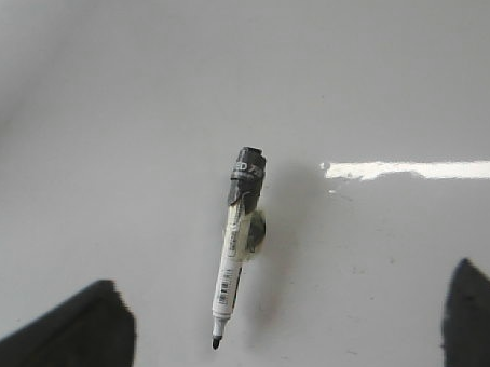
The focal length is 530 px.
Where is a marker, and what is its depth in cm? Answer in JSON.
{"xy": [249, 168], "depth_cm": 34.4}
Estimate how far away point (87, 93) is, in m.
0.38
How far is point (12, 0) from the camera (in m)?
0.39
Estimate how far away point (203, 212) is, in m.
0.38
